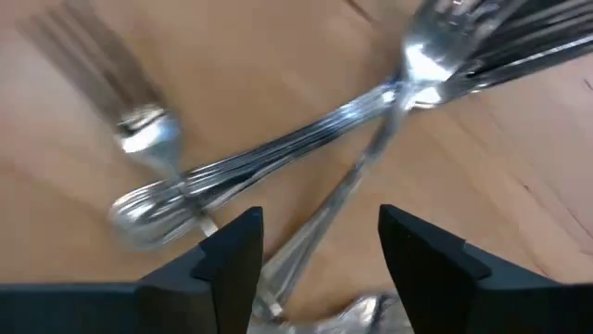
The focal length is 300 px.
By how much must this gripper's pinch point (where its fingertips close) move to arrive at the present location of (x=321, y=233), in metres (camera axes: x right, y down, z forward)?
(0.001, 0.010, 0.024)

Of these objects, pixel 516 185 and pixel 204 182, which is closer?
pixel 204 182

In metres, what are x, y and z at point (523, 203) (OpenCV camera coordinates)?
(0.114, 0.018, 0.149)

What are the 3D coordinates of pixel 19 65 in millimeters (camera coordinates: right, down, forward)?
(-90, -34, 97)

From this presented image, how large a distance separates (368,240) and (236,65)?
0.095 m

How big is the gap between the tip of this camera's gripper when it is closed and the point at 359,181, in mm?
30

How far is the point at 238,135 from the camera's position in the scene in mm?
115

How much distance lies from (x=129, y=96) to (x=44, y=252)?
0.070 meters

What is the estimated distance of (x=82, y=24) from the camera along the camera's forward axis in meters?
0.097

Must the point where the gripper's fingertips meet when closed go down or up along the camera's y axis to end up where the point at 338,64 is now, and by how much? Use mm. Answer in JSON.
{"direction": "up", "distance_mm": 58}

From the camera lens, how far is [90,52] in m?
0.100

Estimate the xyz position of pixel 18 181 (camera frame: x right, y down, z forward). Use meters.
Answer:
(-0.099, 0.005, 0.106)

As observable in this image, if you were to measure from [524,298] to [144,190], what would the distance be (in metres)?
0.117

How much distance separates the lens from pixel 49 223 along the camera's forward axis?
0.368 ft

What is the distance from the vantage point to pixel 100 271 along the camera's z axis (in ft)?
0.396

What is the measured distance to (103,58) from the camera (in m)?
0.101

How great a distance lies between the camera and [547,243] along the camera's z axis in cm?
15.9

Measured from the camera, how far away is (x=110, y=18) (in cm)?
9.8

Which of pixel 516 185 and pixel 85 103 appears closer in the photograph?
pixel 85 103

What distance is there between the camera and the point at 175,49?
0.341 feet

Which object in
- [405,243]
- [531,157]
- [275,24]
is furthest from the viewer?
[531,157]

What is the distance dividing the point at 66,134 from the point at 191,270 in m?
0.082

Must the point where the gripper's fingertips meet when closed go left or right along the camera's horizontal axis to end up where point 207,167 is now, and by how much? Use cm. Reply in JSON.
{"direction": "left", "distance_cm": 4.5}

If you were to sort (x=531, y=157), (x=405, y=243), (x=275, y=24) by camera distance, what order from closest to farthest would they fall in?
(x=405, y=243)
(x=275, y=24)
(x=531, y=157)

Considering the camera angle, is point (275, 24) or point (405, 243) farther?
point (275, 24)

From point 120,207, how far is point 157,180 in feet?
0.058

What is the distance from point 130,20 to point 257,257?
8.8 centimetres
